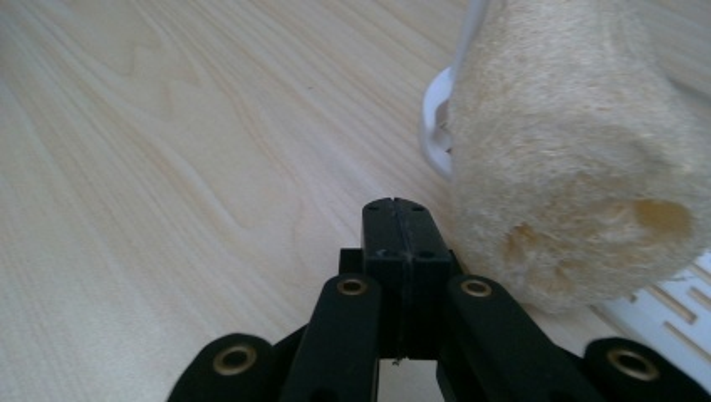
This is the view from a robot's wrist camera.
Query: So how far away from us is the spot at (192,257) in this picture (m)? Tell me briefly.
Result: Close to 0.136m.
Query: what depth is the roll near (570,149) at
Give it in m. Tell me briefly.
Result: It's roughly 0.083m from the lens.
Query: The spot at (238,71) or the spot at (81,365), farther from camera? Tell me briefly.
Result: The spot at (238,71), it's more distant.
